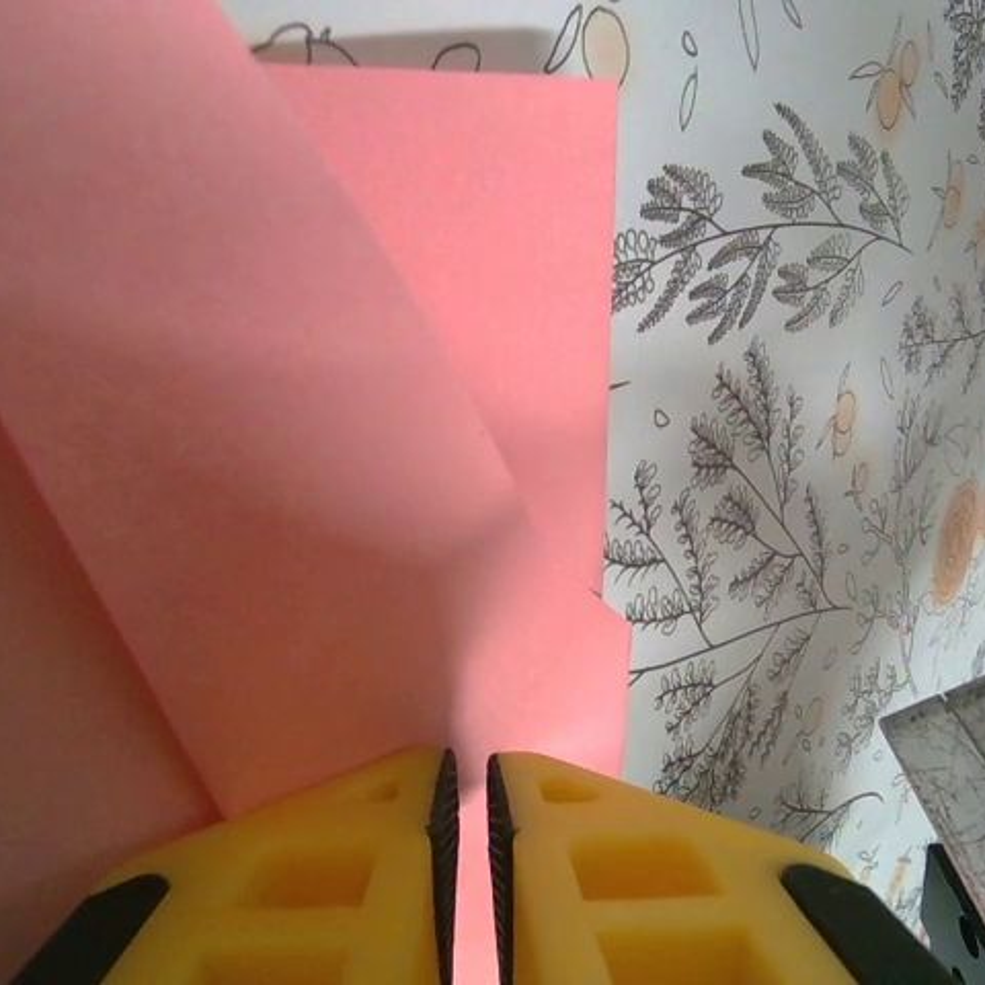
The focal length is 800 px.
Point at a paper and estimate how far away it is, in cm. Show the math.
Pixel: (267, 466)
Edges: (38, 483), (398, 277)
Size in the image = √((398 − 38)² + (483 − 277)²) = 415 px
Physical size ≈ 3.7 cm
Depth = focal length × physical size ÷ size in the image = 800 × 3.7 ÷ 415 = 7.1 cm
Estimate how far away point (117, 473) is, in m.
0.064
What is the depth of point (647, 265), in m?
0.108
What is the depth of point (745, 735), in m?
0.157
